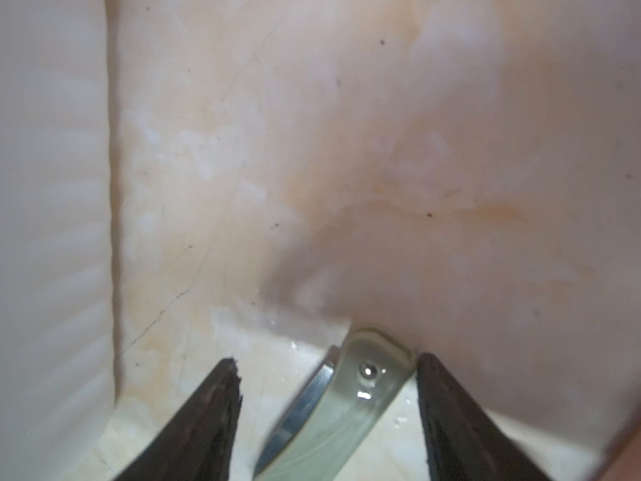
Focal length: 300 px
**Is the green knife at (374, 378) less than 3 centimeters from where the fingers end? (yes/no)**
yes

